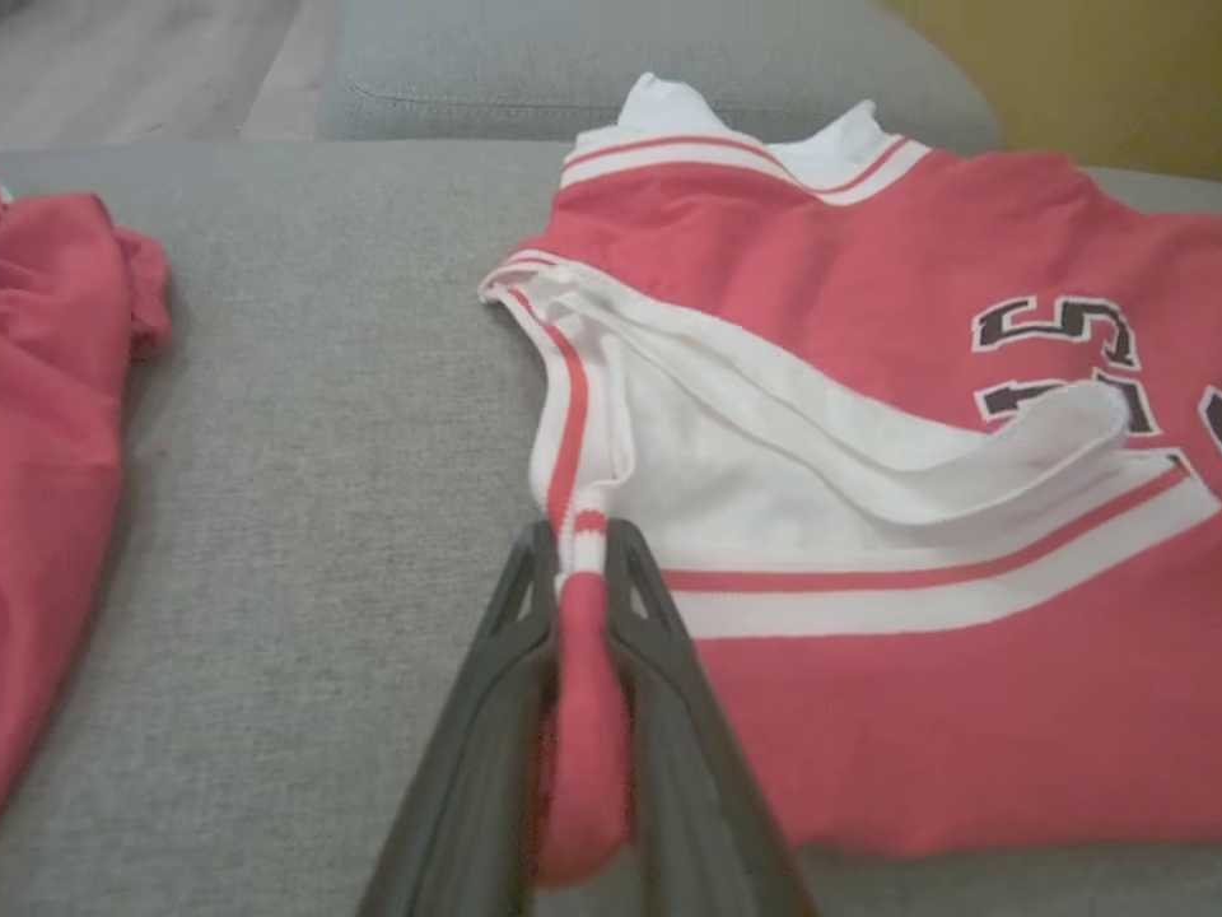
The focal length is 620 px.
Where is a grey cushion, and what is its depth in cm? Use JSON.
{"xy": [457, 68], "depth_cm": 42.1}
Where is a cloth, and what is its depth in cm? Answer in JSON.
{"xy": [971, 412], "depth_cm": 16.9}
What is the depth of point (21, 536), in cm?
11.4
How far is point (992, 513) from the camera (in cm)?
13.2
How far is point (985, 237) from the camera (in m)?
0.223
